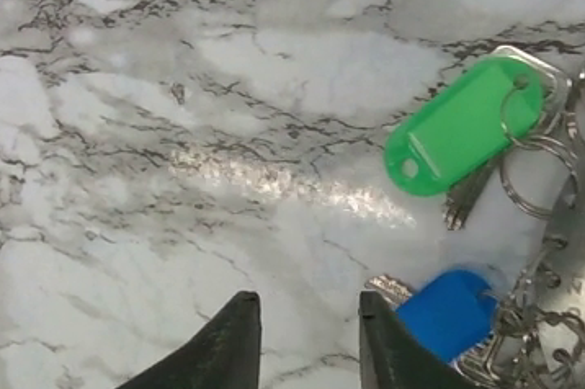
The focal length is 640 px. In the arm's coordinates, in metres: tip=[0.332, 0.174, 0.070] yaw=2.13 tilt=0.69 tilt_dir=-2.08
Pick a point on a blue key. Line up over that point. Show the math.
Blue key: pixel (448, 316)
Spot straight below the gripper: (378, 239)
Offset right in the picture ~ 0.024 m
Offset up in the picture ~ -0.018 m
Picture right, in the arm's axes = (cos(yaw), sin(yaw)) = (cos(2.13), sin(2.13)) = (-0.531, 0.848)
Picture up, in the arm's axes = (-sin(yaw), cos(yaw)) = (-0.848, -0.531)
Move = offset right * picture right + offset up * picture up = 0.024 * (-0.531, 0.848) + (-0.018) * (-0.848, -0.531) = (0.003, 0.030) m
New position = tip + move = (0.332, 0.174) + (0.003, 0.030) = (0.335, 0.204) m
Distance to move = sqrt(0.003**2 + 0.030**2) = 0.030 m
Already lined up (within 0.02 m)? 0.030 >= 0.02, so no
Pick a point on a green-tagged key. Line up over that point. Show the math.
Green-tagged key: pixel (455, 134)
Spot straight below the gripper: (378, 239)
Offset right in the picture ~ 0.024 m
Offset up in the picture ~ 0.035 m
Picture right, in the arm's axes = (cos(yaw), sin(yaw)) = (cos(2.13), sin(2.13)) = (-0.531, 0.848)
Picture up, in the arm's axes = (-sin(yaw), cos(yaw)) = (-0.848, -0.531)
Move = offset right * picture right + offset up * picture up = 0.024 * (-0.531, 0.848) + 0.035 * (-0.848, -0.531) = (-0.042, 0.002) m
New position = tip + move = (0.332, 0.174) + (-0.042, 0.002) = (0.290, 0.176) m
Distance to move = sqrt((-0.042)**2 + 0.002**2) = 0.042 m
Already lined up (within 0.02 m)? 0.042 >= 0.02, so no
